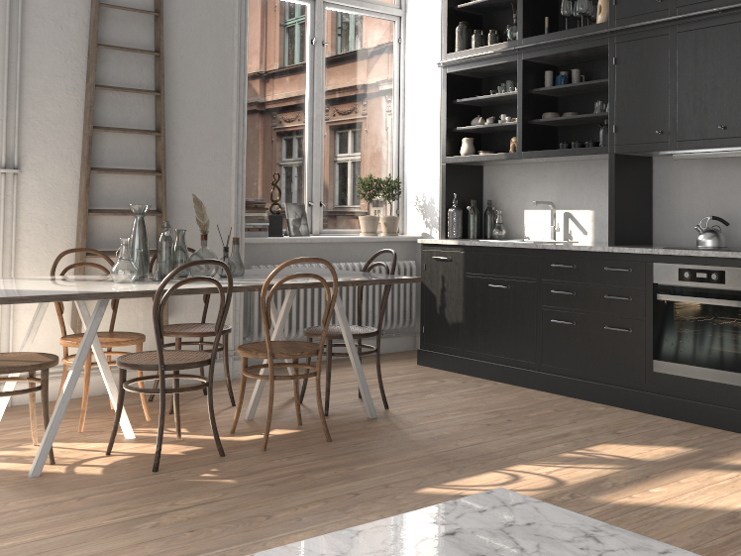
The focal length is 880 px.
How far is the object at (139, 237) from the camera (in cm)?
459.0
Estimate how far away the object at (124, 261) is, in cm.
429.4
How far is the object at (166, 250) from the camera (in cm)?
456.5
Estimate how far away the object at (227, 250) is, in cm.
477.5
